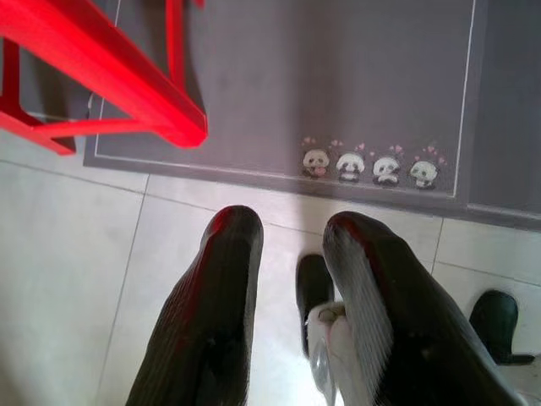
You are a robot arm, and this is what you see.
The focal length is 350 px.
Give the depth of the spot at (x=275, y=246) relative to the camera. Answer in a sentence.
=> Seen from the camera, the spot at (x=275, y=246) lies at a depth of 655 millimeters.
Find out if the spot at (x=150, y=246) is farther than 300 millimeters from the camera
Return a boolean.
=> True
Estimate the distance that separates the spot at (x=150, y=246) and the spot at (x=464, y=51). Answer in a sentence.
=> Taking depth into account, the spot at (x=150, y=246) and the spot at (x=464, y=51) are 710 millimeters apart.
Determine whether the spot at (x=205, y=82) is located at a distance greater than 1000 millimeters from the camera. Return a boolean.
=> False
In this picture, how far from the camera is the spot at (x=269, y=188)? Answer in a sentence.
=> The distance from the camera to the spot at (x=269, y=188) is 657 millimeters.
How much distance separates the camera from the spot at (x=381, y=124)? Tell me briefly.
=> The depth at the spot at (x=381, y=124) is 635 millimeters.
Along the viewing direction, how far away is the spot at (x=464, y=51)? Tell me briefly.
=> The spot at (x=464, y=51) is at a depth of 628 millimeters.
